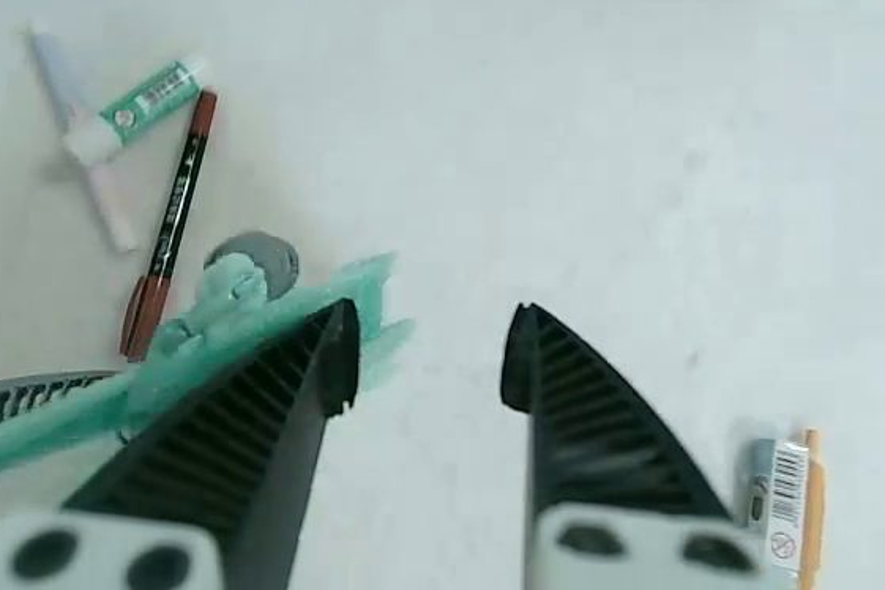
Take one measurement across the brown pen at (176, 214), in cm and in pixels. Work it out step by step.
Physical span ≈ 13.5 cm
Edge pixels: (128, 360), (216, 95)
Apparent span = √((216 − 128)² + (360 − 95)²) = 279 px
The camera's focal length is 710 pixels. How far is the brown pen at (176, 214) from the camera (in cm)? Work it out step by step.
Depth = focal length × physical span / apparent span = 710 × 13.5 / 279 = 34.4 cm
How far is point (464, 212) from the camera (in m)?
0.353
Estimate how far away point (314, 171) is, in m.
0.355
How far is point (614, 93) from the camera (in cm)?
37.1
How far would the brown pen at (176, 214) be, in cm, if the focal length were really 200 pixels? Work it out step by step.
Depth = focal length × physical span / apparent span = 200 × 13.5 / 279 = 9.7 cm
